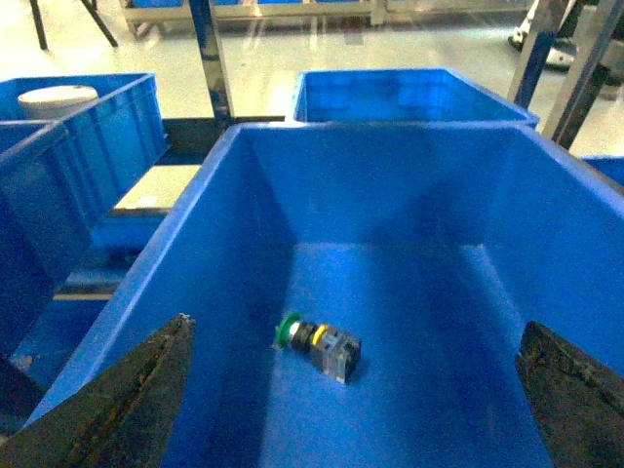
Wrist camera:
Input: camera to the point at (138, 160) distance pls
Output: The point at (138, 160) sits about 74.4 cm away.
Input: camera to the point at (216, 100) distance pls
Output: The point at (216, 100) sits about 82.0 cm away.
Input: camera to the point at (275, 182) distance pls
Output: The point at (275, 182) sits about 49.5 cm away.
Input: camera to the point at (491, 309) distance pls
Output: The point at (491, 309) sits about 43.8 cm away.
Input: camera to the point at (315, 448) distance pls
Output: The point at (315, 448) sits about 31.6 cm away.
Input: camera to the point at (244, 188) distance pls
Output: The point at (244, 188) sits about 45.4 cm away.
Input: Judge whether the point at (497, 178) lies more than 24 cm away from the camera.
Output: yes
